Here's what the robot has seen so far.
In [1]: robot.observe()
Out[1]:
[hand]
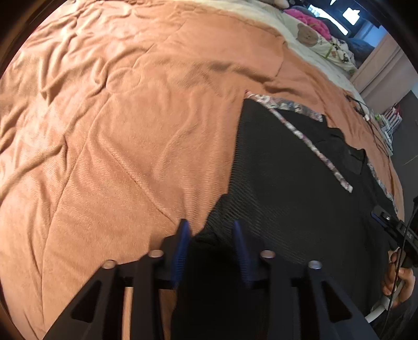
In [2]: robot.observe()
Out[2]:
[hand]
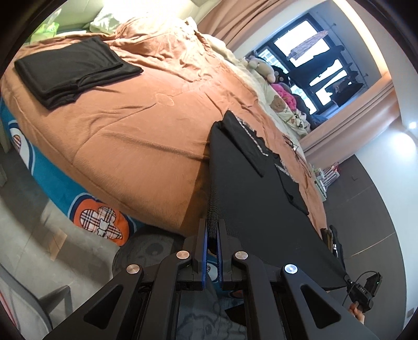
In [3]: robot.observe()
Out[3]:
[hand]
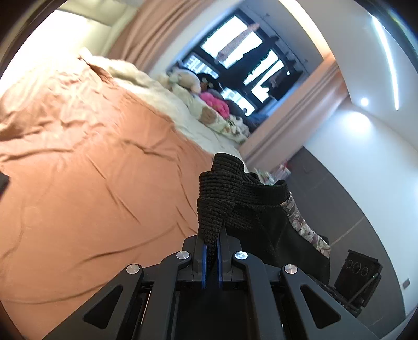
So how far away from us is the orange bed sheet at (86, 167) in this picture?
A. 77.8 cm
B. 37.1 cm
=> B.
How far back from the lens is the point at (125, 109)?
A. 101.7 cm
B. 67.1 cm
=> B.
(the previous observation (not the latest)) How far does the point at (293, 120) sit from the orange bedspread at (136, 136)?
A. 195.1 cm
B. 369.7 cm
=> A.
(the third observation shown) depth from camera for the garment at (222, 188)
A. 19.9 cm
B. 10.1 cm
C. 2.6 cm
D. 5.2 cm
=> B.
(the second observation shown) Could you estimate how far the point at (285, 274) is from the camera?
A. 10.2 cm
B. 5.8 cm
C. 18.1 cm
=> B.
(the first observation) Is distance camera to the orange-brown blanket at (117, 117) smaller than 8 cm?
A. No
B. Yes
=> A.
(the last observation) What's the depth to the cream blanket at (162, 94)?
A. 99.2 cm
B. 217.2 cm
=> A.
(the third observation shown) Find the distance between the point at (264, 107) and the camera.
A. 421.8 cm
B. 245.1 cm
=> B.
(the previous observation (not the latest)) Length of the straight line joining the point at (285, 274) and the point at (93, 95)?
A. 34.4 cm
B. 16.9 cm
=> A.
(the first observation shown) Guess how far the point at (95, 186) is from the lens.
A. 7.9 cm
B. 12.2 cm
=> B.
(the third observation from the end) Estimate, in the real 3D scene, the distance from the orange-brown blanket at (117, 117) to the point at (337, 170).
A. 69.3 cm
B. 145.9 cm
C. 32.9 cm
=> C.
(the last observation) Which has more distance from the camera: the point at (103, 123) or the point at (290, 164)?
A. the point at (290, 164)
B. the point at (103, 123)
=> A.
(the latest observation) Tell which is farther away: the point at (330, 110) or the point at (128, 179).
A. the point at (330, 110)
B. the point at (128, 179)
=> A.
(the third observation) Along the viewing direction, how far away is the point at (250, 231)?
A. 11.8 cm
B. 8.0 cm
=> A.
